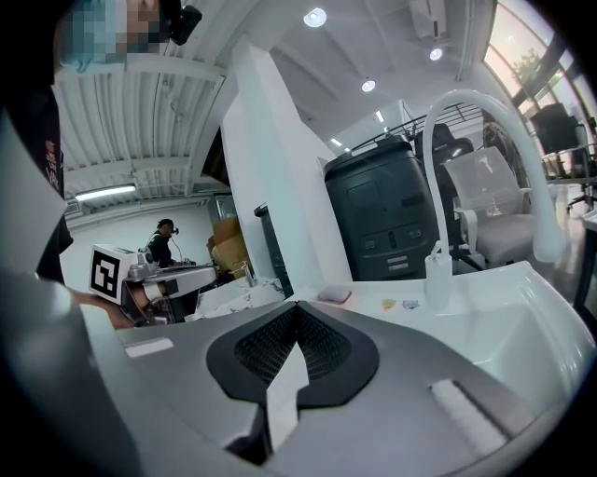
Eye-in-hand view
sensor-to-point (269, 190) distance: 636 mm
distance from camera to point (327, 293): 414 mm
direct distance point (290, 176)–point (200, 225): 3654 mm
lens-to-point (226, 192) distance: 2155 mm
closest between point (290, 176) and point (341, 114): point (290, 176)
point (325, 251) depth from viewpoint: 587 mm
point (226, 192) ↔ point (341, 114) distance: 4892 mm
